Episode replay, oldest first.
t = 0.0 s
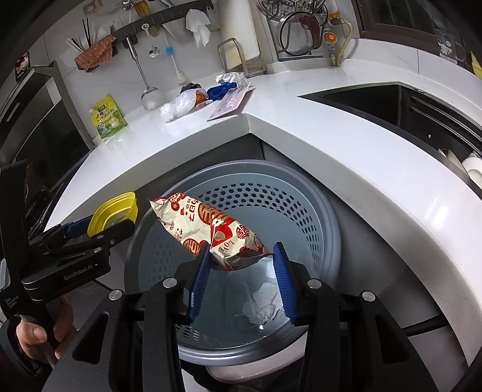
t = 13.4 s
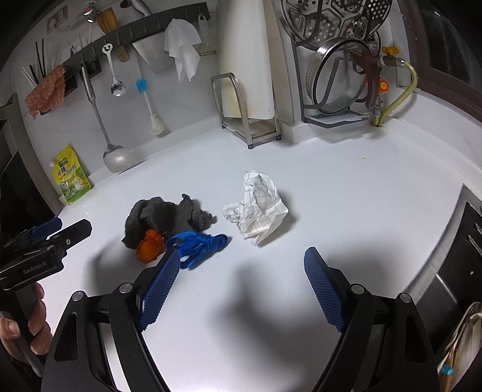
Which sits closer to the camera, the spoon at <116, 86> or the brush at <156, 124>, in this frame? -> spoon
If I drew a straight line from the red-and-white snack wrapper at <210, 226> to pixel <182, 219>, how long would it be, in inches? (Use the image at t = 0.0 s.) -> 1.1
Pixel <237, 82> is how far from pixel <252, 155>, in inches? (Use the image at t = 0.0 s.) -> 8.0
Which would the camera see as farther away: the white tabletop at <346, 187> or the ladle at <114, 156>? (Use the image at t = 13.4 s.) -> ladle
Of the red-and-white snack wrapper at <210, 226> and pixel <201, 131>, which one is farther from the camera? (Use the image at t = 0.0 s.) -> pixel <201, 131>
